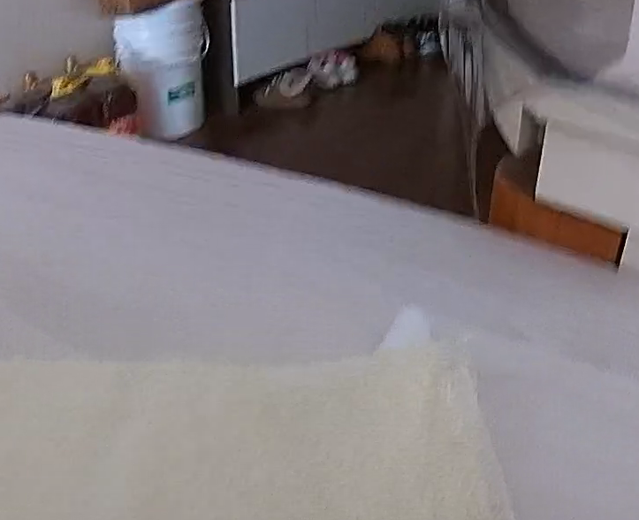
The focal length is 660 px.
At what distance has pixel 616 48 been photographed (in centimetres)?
32.2

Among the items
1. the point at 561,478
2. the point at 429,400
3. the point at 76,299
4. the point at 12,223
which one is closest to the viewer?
the point at 561,478

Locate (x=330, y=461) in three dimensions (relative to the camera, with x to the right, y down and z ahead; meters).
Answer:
(0.003, 0.065, 0.207)

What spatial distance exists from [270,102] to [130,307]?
2146 mm

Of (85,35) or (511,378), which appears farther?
(85,35)

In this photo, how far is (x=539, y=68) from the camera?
283mm

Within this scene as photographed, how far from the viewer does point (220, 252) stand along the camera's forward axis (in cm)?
32.4

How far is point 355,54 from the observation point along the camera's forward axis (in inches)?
109.49

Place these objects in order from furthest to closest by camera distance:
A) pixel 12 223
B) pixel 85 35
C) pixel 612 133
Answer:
pixel 85 35
pixel 12 223
pixel 612 133

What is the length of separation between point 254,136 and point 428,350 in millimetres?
1969

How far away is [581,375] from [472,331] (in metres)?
0.049

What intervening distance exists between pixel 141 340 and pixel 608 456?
7.43 inches

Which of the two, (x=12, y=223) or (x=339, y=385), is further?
(x=12, y=223)

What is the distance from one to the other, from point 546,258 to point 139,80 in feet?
6.401

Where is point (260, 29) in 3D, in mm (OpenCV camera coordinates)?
(-226, -829, 2246)

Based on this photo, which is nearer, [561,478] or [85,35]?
[561,478]

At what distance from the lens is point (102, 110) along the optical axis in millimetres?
1861

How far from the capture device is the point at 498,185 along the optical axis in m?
0.346

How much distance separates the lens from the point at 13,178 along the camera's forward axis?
0.431 meters

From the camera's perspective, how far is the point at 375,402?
22.9cm

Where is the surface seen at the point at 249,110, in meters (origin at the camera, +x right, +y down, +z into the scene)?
(-0.257, -0.541, 2.323)

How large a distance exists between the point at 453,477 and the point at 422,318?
0.286 feet

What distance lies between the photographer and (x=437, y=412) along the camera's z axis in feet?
0.732
